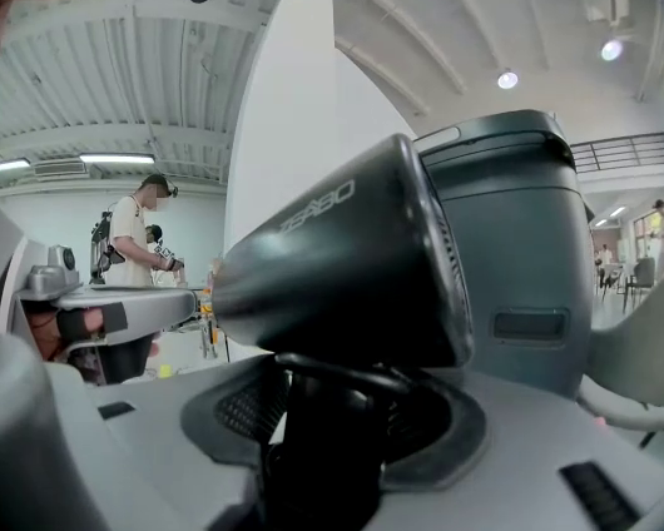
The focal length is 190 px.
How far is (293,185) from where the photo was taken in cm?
36.8

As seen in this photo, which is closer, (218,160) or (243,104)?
(243,104)

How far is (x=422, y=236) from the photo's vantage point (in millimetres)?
50

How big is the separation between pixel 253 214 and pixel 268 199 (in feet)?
0.140

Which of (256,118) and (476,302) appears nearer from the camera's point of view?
(476,302)

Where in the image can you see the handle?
[316,471]

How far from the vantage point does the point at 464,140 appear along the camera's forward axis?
213 mm

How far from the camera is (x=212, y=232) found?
2839 millimetres

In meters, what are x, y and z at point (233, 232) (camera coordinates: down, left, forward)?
(-0.057, 0.169, 0.302)

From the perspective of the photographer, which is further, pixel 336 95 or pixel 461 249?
pixel 336 95

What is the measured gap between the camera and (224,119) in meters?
1.701

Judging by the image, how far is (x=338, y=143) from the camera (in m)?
0.440

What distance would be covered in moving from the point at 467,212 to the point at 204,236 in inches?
135.32

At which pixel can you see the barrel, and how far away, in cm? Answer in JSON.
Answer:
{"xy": [345, 271], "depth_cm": 6.3}

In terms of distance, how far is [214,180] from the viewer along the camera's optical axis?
2.826m

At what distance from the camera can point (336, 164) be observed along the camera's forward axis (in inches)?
17.03

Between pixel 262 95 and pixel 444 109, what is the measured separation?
232.22 inches

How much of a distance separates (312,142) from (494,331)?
51.9cm

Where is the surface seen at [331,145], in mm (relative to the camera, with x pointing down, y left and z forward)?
(-298, 2, 424)
